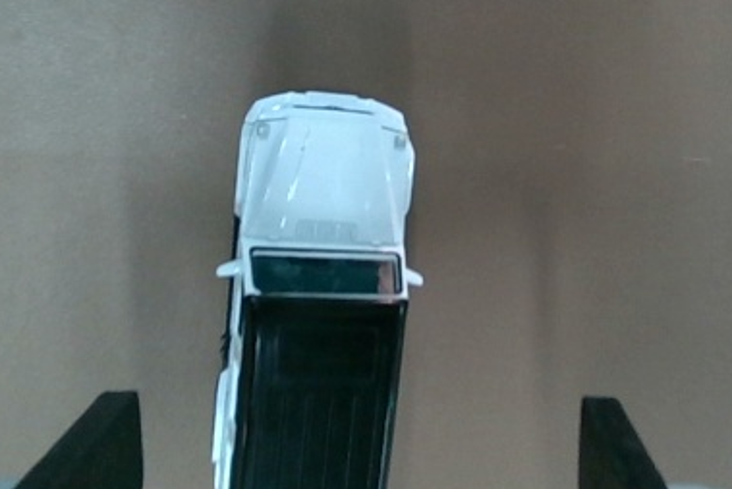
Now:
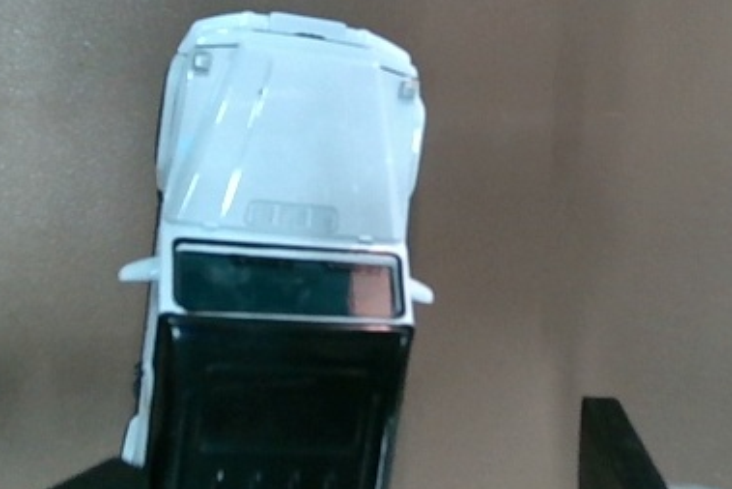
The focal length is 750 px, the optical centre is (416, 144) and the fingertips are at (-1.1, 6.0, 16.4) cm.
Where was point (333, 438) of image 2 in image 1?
[358, 374]
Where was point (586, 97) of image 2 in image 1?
[539, 132]
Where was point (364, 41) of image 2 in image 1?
[370, 108]
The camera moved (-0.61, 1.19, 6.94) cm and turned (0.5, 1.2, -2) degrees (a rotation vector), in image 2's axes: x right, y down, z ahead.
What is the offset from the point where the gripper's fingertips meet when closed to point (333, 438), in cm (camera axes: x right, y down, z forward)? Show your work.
Match in image 1: (358, 374)
Lens distortion: small
Without the rotation = (358, 374) rotated by (-0.5, -1.2, 2) degrees = (334, 379)
Disparity in y = 379 - 438 = -59 px
Pixels from centre = 379 - 144 = 235 px
Depth = (focal length * move down - pixels from centre * move ahead) / disparity = (750 * 1.19 - 235 * 6.94) / (-59) = (892.5 - 1630.9) / (-59) = -738.4 / (-59) = 12.5 cm
Right of the camera = (x - centre x) * depth / focal length = (333 - 416) * 12.5 / 750 = -1.4 cm
Down from the camera = (y - centre y) * depth / focal length = (438 - 144) * 12.5 / 750 = 4.9 cm
Offset = (right, down, depth) - fingertips = (-1.4, 4.9, 12.5) - (-1.1, 6.0, 16.4) = (-0.3, -1.1, -3.9) cm
Between the fingers? maybe
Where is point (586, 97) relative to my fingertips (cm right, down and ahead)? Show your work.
Match in image 1: (539, 132)
Lens distortion: small
Without the rotation = (539, 132) rotated by (-0.5, -1.2, 2) degrees = (523, 143)
Disparity in x = 523 - 586 = -63 px
Pixels from centre = 523 - 416 = 107 px
Depth = (focal length * move right - pixels from centre * move ahead) / disparity = (750 * (-0.61) - 107 * 6.94) / (-63) = (-457.5 - 742.58) / (-63) = -1200.08 / (-63) = 19.0 cm
Right of the camera = (x - centre x) * depth / focal length = (586 - 416) * 19.0 / 750 = 4.3 cm
Down from the camera = (y - centre y) * depth / focal length = (97 - 144) * 19.0 / 750 = -1.2 cm
Offset = (right, down, depth) - fingertips = (4.3, -1.2, 19.0) - (-1.1, 6.0, 16.4) = (5.4, -7.2, 2.6) cm
Between the fingers? no
